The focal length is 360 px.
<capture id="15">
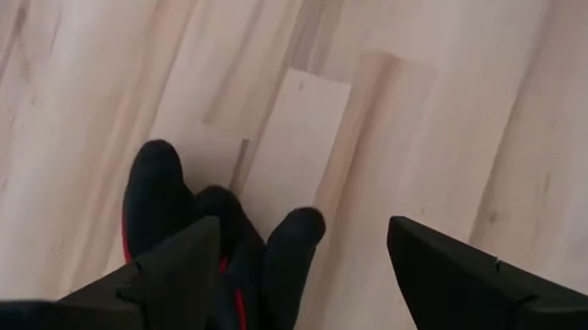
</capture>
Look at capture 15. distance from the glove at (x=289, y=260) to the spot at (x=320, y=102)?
From the glove at (x=289, y=260) to the spot at (x=320, y=102) it is 10 cm.

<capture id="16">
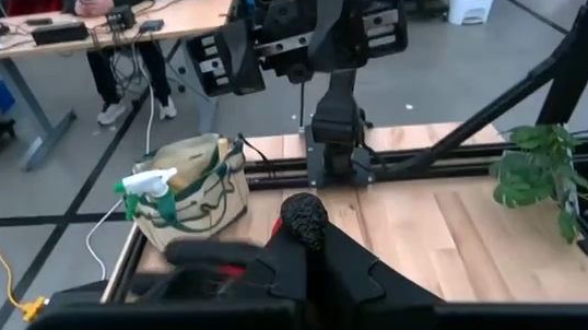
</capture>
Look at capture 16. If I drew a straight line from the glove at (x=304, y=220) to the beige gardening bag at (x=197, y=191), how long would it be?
The glove at (x=304, y=220) and the beige gardening bag at (x=197, y=191) are 46 cm apart.

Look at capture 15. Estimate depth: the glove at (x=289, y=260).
The camera is separated from the glove at (x=289, y=260) by 16 cm.

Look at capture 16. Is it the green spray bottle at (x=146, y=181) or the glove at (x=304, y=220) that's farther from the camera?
Given the green spray bottle at (x=146, y=181) and the glove at (x=304, y=220), the farther one from the lens is the green spray bottle.

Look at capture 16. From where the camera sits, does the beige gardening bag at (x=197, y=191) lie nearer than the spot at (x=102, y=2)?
yes

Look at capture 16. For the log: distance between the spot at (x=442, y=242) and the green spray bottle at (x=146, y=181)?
Measured point to point, the spot at (x=442, y=242) and the green spray bottle at (x=146, y=181) are 47 cm apart.

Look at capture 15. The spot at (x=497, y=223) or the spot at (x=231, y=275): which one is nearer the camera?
Between the spot at (x=497, y=223) and the spot at (x=231, y=275), the one more in the foreground is the spot at (x=231, y=275).

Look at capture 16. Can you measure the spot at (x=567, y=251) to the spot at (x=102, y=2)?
The actual distance between the spot at (x=567, y=251) and the spot at (x=102, y=2) is close to 236 cm.

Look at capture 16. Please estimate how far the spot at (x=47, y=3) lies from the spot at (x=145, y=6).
Measured in 3D, the distance from the spot at (x=47, y=3) to the spot at (x=145, y=6) is 281 cm.

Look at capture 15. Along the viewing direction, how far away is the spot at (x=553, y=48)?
Seen from the camera, the spot at (x=553, y=48) lies at a depth of 22 cm.

